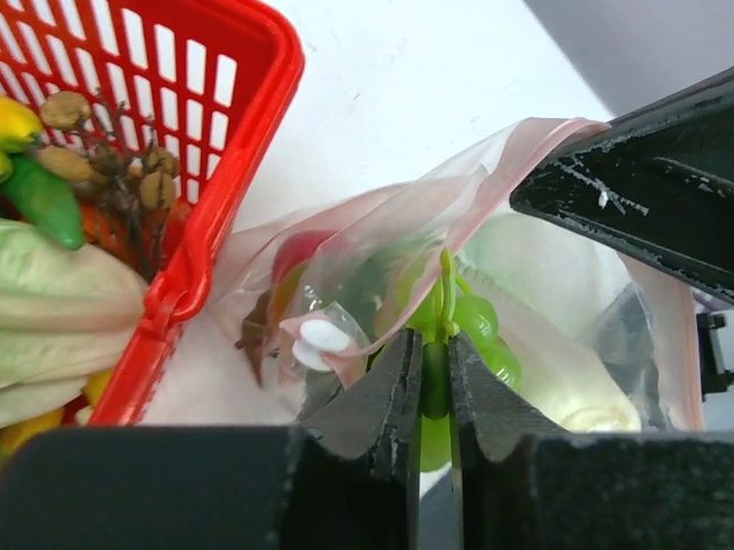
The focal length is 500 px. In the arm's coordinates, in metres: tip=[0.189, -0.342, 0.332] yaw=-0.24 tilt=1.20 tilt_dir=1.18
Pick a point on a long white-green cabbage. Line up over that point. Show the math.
Long white-green cabbage: pixel (45, 300)
Where the gripper would land: (309, 397)
Error right in the picture ≈ -0.151 m
Error up in the picture ≈ 0.035 m
Picture right, in the arm's axes = (cos(yaw), sin(yaw)) = (cos(-0.24), sin(-0.24)) = (0.971, -0.238)
Picture up, in the arm's axes = (-sin(yaw), cos(yaw)) = (0.238, 0.971)
Move = error right · picture right + error up · picture up = -0.151 · (0.971, -0.238) + 0.035 · (0.238, 0.971) = (-0.138, 0.070) m
Goal = tip + move = (0.189, -0.342) + (-0.138, 0.070) = (0.051, -0.272) m
Distance to move = √((-0.138)² + 0.070²) = 0.155 m
Lined up to begin with (within 0.02 m)? 0.155 ≥ 0.02, so no
